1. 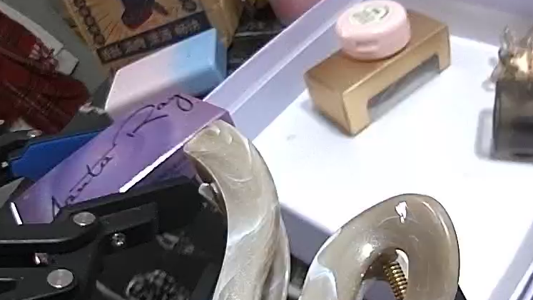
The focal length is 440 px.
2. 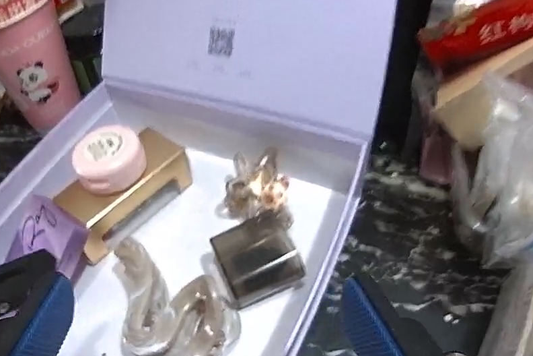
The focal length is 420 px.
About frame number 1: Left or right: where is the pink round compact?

right

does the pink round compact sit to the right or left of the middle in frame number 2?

left

